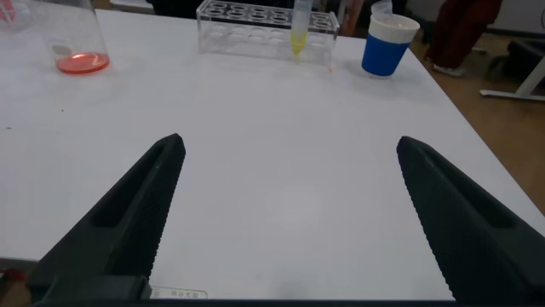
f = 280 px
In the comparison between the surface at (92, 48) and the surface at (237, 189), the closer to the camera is the surface at (237, 189).
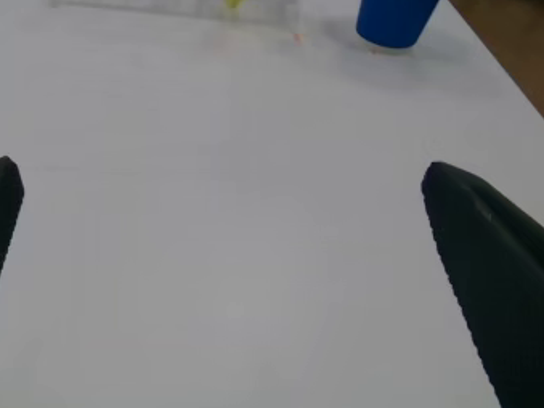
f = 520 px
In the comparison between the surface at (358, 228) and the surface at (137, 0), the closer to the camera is the surface at (358, 228).
